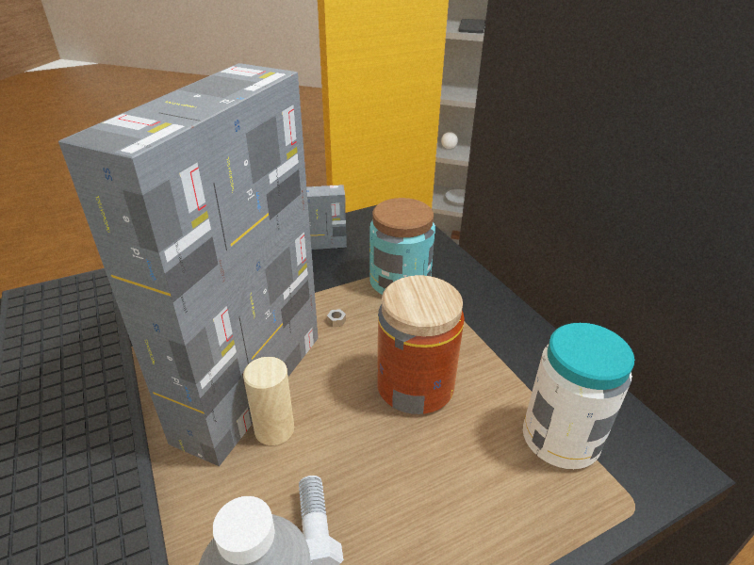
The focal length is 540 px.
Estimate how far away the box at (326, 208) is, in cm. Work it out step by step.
Physical size ≈ 8.7 cm
Opposite edges: (325, 186), (329, 247)
Size in pixels = √((329 - 325)² + (247 - 186)²) = 61 px
Distance = focal length · physical size / size in pixels = 540 · 8.7 / 61 = 77.0 cm
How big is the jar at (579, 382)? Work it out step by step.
Physical size ≈ 12.9 cm
Opposite edges: (546, 461), (603, 327)
Size in pixels = √((603 - 546)² + (461 - 327)²) = 146 px
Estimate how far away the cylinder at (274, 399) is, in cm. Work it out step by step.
Physical size ≈ 3.5 cm
Opposite edges: (249, 405), (289, 397)
Size in pixels = √((289 - 249)² + (405 - 397)²) = 41 px
Distance = focal length · physical size / size in pixels = 540 · 3.5 / 41 = 46.1 cm
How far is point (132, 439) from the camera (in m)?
0.484
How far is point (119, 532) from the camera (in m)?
0.416
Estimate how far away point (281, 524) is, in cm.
31.1
